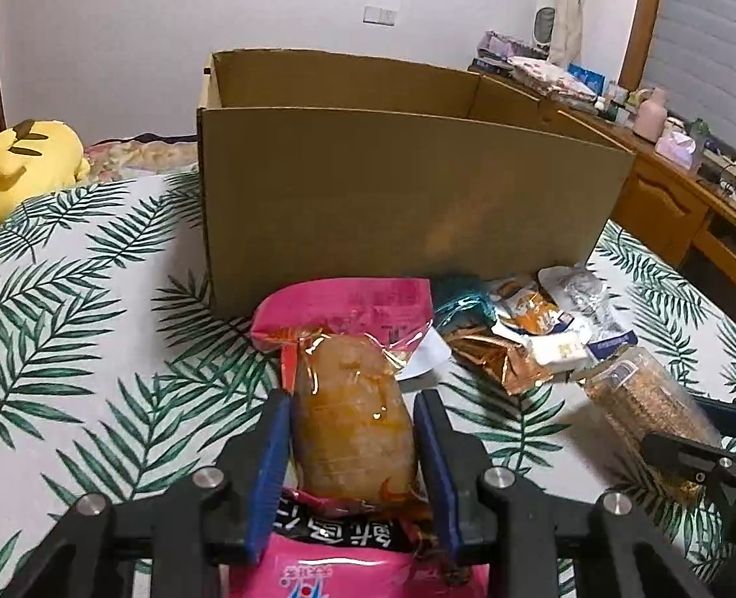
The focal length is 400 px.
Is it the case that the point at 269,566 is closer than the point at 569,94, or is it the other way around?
the point at 269,566

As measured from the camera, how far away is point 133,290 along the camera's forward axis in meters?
0.228

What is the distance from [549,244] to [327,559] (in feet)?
0.900

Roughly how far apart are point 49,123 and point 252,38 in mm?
1168

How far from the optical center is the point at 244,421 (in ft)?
0.579

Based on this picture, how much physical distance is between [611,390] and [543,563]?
157 mm

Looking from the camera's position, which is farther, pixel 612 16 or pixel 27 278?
pixel 612 16

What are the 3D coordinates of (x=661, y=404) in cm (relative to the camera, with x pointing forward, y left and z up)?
(16.2, -15.3, -5.4)

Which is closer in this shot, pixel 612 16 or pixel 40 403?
pixel 40 403

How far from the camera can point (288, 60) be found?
33.4cm

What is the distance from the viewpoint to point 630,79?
1429 mm

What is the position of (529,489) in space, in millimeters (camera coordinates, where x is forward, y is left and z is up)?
(71, -33, -39)

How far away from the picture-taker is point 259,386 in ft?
0.635

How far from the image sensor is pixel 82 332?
194 millimetres

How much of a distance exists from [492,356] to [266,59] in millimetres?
327

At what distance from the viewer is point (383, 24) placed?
1692mm

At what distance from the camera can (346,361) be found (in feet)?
0.369

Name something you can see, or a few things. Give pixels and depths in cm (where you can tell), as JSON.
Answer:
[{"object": "pink snack packet", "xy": [354, 419], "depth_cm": 10.3}, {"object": "wooden desk", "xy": [707, 203]}, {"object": "yellow plush toy", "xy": [14, 164]}, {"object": "open cardboard box", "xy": [400, 190], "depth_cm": 20.5}]
